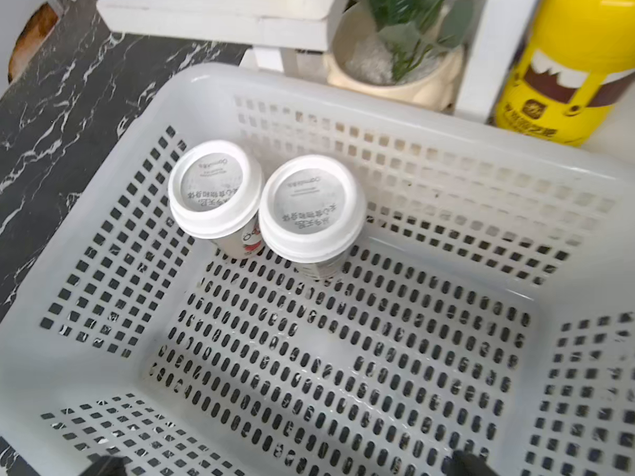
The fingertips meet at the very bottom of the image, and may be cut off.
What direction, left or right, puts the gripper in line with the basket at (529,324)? Right for the basket at (529,324).
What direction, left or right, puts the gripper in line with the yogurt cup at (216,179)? Left for the yogurt cup at (216,179).
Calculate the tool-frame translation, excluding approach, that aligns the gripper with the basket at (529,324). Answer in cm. Go 17.2 cm to the right and 5.8 cm down.
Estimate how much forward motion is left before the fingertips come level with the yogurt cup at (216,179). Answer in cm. About 20.0 cm.
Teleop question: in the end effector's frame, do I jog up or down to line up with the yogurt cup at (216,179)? You'd move up.
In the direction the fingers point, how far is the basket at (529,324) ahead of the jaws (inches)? Roughly 5.9 in ahead of the tips.
